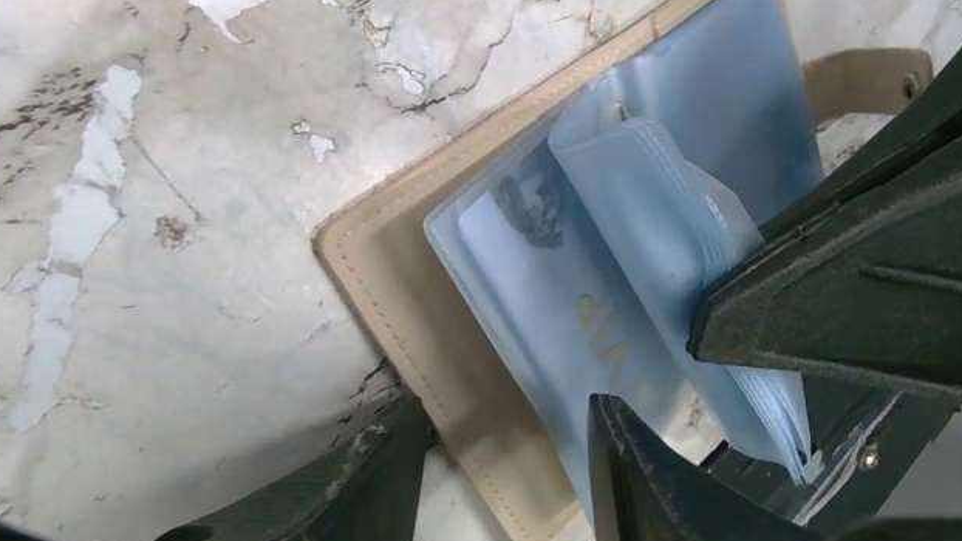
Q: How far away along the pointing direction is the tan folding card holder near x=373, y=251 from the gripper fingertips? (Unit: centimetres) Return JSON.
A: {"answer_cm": 1.9}
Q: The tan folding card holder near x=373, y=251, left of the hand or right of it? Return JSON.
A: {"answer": "left"}
